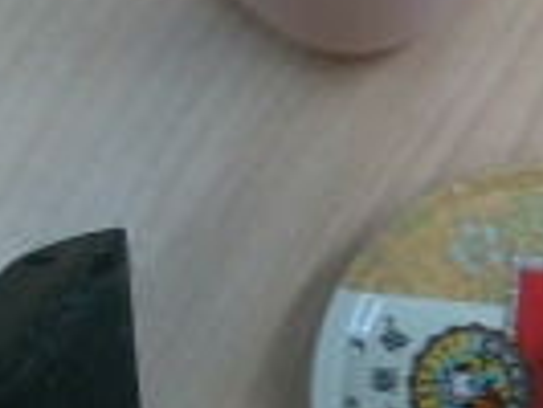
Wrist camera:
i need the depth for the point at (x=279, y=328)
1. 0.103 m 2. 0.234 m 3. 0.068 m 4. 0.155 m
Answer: 4
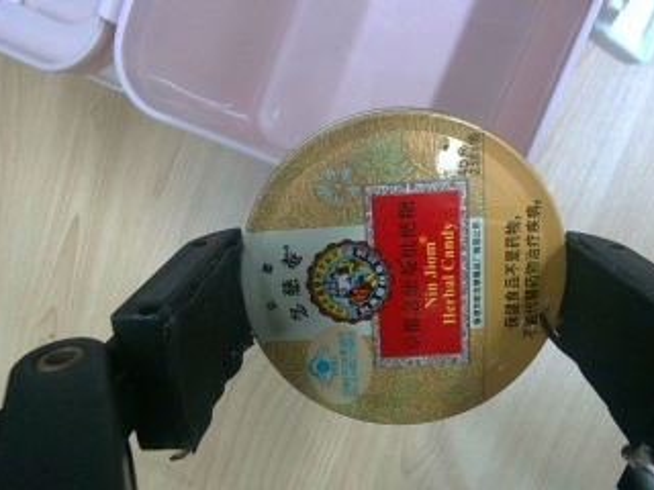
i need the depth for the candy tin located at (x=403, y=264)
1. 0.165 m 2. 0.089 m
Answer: 2
